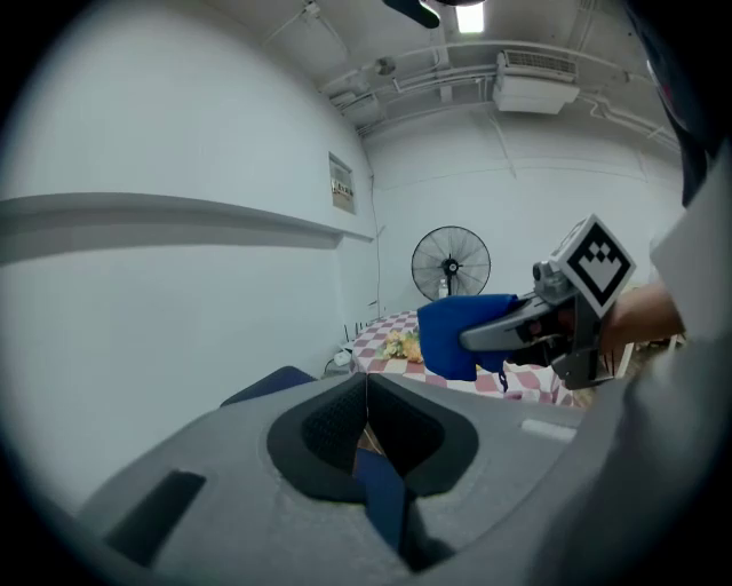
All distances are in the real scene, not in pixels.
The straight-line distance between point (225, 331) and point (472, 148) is 9 ft.
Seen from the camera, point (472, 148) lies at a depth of 5 ft.
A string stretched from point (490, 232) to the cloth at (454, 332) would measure 7 ft.
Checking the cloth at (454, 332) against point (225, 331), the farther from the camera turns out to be point (225, 331).
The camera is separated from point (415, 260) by 5 ft.
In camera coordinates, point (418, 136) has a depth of 5 ft.
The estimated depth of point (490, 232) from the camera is 5 ft.
